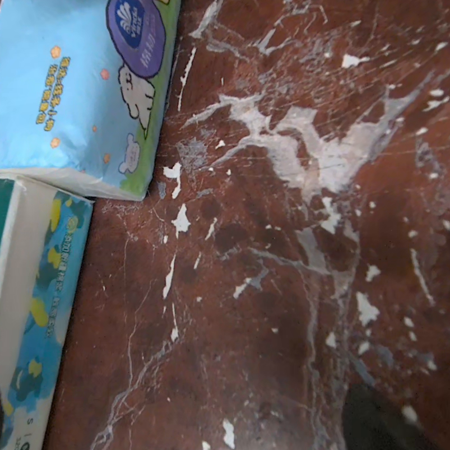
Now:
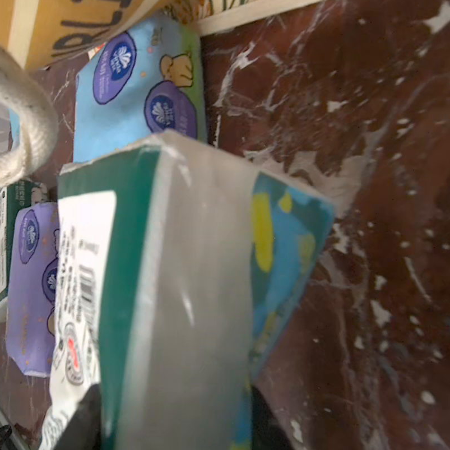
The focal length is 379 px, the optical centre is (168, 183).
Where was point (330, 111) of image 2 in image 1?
[344, 67]
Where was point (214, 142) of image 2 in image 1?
[182, 78]
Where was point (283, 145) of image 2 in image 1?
[274, 96]
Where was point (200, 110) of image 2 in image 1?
[170, 38]
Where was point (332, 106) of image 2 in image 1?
[347, 61]
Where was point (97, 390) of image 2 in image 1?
moved
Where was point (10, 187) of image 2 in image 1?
out of view
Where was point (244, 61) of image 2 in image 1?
out of view
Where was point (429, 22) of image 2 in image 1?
out of view
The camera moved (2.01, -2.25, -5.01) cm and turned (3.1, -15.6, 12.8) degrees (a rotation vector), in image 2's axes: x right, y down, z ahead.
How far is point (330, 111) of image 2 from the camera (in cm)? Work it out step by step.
In image 1: (344, 67)
Lens distortion: small, but non-square pixels can throw off triangulation
Depth ~ 18.0 cm
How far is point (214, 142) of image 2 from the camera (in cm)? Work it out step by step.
In image 1: (182, 78)
Lens distortion: small, but non-square pixels can throw off triangulation
Depth ~ 24.4 cm
